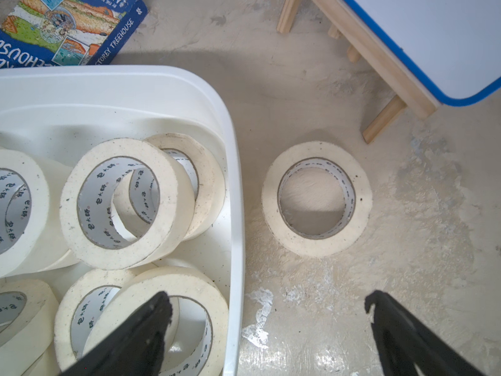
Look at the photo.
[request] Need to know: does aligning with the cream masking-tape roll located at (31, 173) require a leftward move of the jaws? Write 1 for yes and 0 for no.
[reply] 1
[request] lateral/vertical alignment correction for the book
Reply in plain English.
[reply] Correction is 0.308 m to the left and 0.135 m up.
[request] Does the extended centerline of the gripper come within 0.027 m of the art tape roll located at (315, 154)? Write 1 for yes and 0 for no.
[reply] 0
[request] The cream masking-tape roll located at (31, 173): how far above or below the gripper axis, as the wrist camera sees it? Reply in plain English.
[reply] 0.007 m up.
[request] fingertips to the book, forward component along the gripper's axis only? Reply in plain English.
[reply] I'd say 0.282 m.
